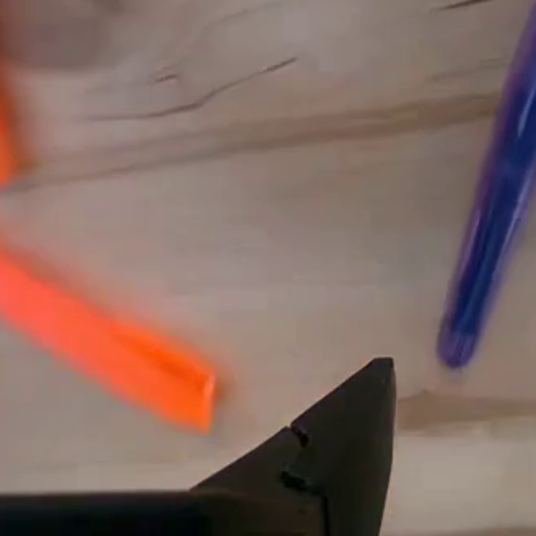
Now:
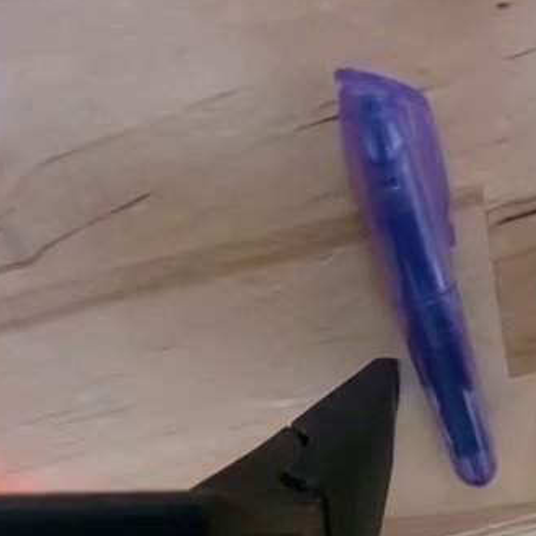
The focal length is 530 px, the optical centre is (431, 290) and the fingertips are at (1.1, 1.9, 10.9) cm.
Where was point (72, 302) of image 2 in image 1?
[220, 147]
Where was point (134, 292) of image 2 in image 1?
[269, 145]
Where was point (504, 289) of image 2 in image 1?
out of view
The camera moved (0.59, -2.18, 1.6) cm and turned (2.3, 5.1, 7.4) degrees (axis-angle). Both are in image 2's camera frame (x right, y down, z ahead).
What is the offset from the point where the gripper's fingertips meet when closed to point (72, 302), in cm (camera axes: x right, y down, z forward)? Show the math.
In image 1: (220, 147)
Lens distortion: small
Corrected for the turn = (220, 147) rotated by (-2.3, -5.1, -7.4) degrees = (149, 196)
Parallax in y = 196 - 302 = -106 px
Pixels from centre = 196 - 290 = -94 px
Depth = (focal length * move down - pixels from centre * move ahead) / parallax = (530 * (-2.18) - (-94) * 1.6) / (-106) = (-1155.4 - (-150.4)) / (-106) = -1005 / (-106) = 9.5 cm
Right of the camera = (x - centre x) * depth / focal length = (72 - 431) * 9.5 / 530 = -6.4 cm
Down from the camera = (y - centre y) * depth / focal length = (302 - 290) * 9.5 / 530 = 0.2 cm
Offset = (right, down, depth) - fingertips = (-6.4, 0.2, 9.5) - (1.1, 1.9, 10.9) = (-7.5, -1.7, -1.4) cm
Between the fingers? no
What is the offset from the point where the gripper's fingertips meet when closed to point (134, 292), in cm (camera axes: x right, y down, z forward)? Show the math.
In image 1: (269, 145)
Lens distortion: small
Corrected for the turn = (269, 145) rotated by (-2.3, -5.1, -7.4) degrees = (201, 189)
Parallax in y = 189 - 292 = -103 px
Pixels from centre = 189 - 290 = -101 px
Depth = (focal length * move down - pixels from centre * move ahead) / parallax = (530 * (-2.18) - (-101) * 1.6) / (-103) = (-1155.4 - (-161.6)) / (-103) = -993.8 / (-103) = 9.6 cm
Right of the camera = (x - centre x) * depth / focal length = (134 - 431) * 9.6 / 530 = -5.4 cm
Down from the camera = (y - centre y) * depth / focal length = (292 - 290) * 9.6 / 530 = 0.0 cm
Offset = (right, down, depth) - fingertips = (-5.4, 0.0, 9.6) - (1.1, 1.9, 10.9) = (-6.5, -1.9, -1.3) cm
Between the fingers? no
